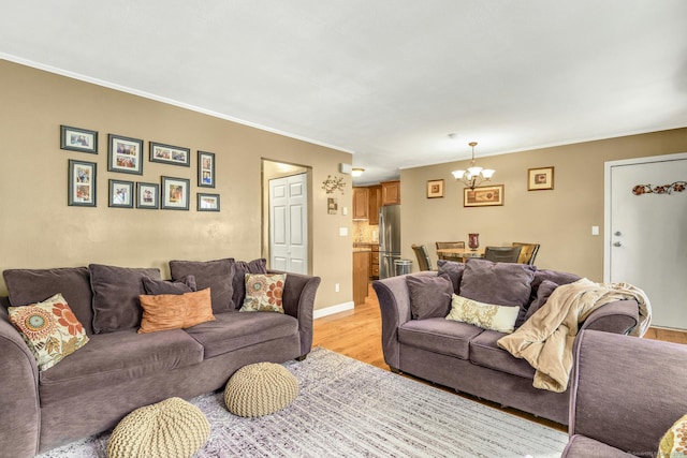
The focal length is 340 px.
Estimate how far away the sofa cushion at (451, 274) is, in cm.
307.5
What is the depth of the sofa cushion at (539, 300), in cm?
246.3
